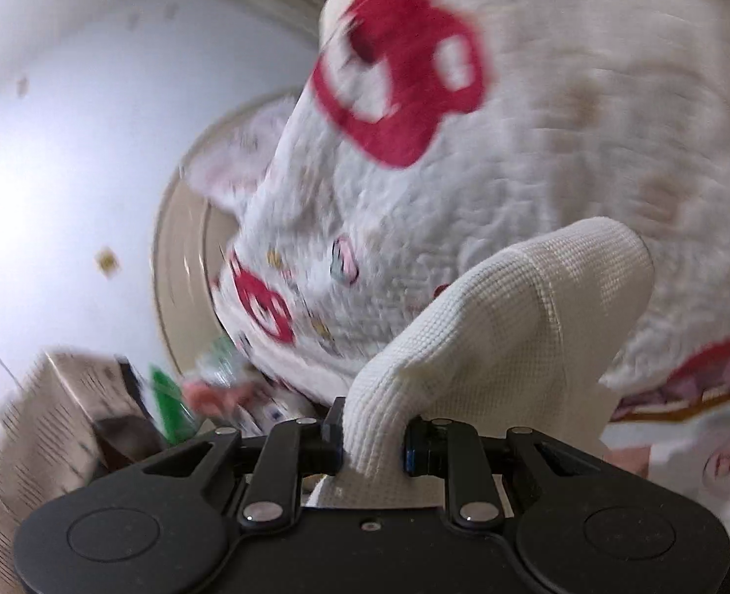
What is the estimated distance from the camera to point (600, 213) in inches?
9.99

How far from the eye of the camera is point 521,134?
0.250 m

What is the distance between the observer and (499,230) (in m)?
0.325

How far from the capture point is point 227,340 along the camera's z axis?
106.6 centimetres

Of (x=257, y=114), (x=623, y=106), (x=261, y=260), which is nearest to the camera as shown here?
(x=623, y=106)

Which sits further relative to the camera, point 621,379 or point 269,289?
point 269,289

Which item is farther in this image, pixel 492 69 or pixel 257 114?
pixel 257 114

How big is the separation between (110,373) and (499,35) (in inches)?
29.39

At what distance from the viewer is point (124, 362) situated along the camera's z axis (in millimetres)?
588

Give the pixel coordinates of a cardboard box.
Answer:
[51, 415]

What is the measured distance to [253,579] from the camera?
3.9 cm

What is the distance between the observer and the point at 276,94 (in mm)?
1666

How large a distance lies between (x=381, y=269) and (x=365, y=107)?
203 mm

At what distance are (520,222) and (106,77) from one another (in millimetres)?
2125

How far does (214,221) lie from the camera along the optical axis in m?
1.296

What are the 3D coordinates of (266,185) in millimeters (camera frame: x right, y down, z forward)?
(-151, -174, 538)

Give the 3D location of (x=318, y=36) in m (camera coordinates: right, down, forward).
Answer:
(-0.300, -1.651, 1.885)

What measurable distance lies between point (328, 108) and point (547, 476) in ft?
1.311
